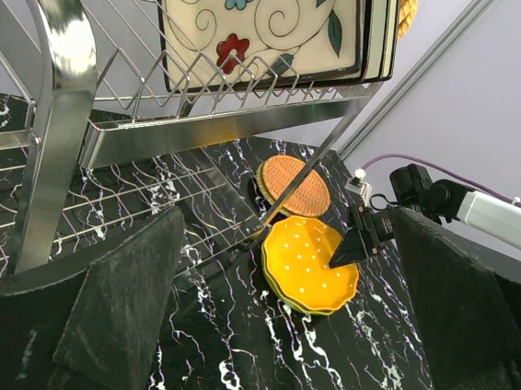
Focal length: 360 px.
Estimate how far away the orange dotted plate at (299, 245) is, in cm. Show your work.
Actual size ~ 19.3 cm
Opposite edges: (280, 222), (341, 305)
Size in the image = sqrt((341 - 280)**2 + (305 - 222)**2) = 103 px
Depth = focal length * actual size / size in the image = 360 * 19.3 / 103 = 67.5 cm
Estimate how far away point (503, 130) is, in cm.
81.4
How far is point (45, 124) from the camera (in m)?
0.159
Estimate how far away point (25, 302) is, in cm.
6.0
